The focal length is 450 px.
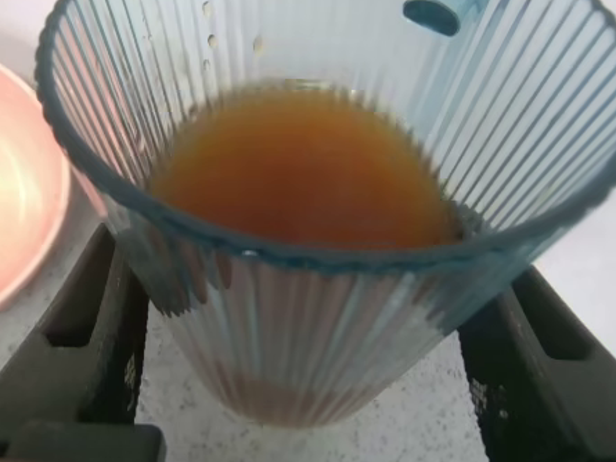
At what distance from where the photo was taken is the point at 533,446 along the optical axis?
79mm

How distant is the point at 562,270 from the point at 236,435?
0.256m

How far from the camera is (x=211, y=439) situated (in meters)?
0.246

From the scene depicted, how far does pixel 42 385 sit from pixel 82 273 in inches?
1.05

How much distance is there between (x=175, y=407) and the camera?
244 mm

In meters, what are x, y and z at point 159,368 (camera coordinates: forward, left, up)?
(0.248, 0.084, -0.078)

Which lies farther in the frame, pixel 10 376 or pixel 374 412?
pixel 374 412

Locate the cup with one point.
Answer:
(346,324)

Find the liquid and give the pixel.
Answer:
(296, 173)

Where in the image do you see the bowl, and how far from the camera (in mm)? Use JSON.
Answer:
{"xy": [2, 132], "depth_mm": 212}

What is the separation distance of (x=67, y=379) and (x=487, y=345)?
0.262 ft

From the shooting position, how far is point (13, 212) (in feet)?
0.748

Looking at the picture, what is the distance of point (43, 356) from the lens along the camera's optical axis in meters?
0.071

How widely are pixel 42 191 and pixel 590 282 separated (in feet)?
1.202

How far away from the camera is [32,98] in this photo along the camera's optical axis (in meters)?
0.200

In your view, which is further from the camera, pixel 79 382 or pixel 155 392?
pixel 155 392

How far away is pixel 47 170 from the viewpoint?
206mm

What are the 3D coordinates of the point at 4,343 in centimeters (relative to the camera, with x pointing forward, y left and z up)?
(21.6, 15.7, -5.9)

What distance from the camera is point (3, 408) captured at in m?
0.062

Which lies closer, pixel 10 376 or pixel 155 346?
pixel 10 376
